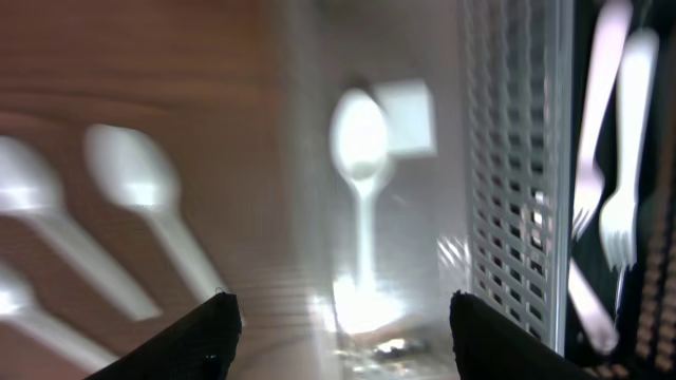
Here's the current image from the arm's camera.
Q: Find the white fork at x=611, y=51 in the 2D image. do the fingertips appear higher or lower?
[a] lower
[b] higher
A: a
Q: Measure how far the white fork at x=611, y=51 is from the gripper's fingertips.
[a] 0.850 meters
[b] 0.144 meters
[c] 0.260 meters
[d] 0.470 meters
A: c
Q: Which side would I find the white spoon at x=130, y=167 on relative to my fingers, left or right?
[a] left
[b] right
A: a
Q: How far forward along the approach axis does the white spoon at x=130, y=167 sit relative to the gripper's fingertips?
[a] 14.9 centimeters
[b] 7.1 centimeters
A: a
